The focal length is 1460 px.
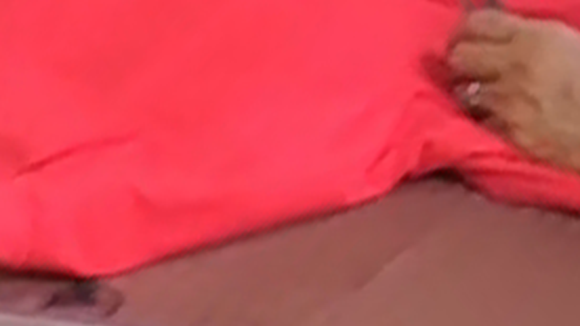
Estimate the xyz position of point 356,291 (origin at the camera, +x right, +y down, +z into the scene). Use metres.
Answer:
(0.031, 0.059, 0.675)

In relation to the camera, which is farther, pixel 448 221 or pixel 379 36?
pixel 379 36

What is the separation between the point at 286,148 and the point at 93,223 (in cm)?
11.6

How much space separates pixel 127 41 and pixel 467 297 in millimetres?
220

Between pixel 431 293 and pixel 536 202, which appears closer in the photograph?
pixel 431 293

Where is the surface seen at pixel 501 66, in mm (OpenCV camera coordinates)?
(115, -52, 802)

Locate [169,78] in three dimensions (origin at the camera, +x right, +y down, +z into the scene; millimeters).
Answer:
(-60, -42, 732)

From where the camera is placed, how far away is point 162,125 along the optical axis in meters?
0.704

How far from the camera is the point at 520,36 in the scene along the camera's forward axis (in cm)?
80.5

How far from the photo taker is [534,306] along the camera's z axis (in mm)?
676

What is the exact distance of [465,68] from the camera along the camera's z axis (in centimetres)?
81.9

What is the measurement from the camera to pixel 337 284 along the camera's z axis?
2.228ft

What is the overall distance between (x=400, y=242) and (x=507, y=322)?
7.5 cm

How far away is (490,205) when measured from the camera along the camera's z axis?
77.1cm

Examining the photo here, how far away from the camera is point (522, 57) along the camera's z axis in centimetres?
79.6

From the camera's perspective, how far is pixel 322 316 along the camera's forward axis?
2.166 ft

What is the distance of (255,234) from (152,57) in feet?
0.358

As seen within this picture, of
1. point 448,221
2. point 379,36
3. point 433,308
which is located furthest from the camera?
point 379,36

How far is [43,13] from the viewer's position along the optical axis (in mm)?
776

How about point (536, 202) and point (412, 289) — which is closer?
point (412, 289)

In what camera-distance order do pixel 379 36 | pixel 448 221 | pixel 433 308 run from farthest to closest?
pixel 379 36, pixel 448 221, pixel 433 308

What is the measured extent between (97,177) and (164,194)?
0.032m

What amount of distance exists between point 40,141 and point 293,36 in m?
0.155
